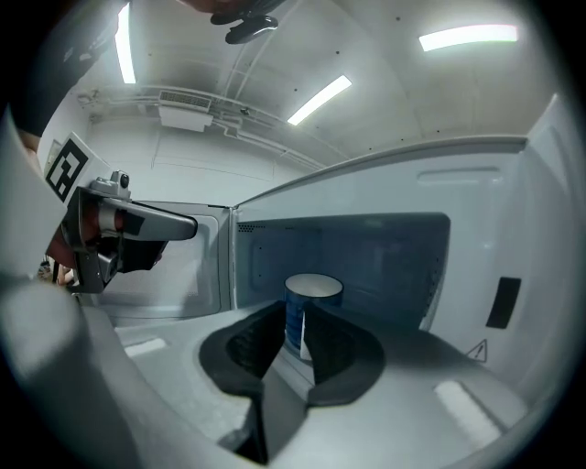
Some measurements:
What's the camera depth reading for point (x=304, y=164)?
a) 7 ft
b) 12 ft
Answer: b
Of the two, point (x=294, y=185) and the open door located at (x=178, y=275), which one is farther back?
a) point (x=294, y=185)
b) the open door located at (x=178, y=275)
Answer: b
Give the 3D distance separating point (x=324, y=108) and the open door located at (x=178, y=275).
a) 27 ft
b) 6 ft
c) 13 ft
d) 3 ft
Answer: c
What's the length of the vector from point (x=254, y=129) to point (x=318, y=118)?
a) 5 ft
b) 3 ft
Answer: a
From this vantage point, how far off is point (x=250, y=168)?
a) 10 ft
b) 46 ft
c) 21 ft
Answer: a
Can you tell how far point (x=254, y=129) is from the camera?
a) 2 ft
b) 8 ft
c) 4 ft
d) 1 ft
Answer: b
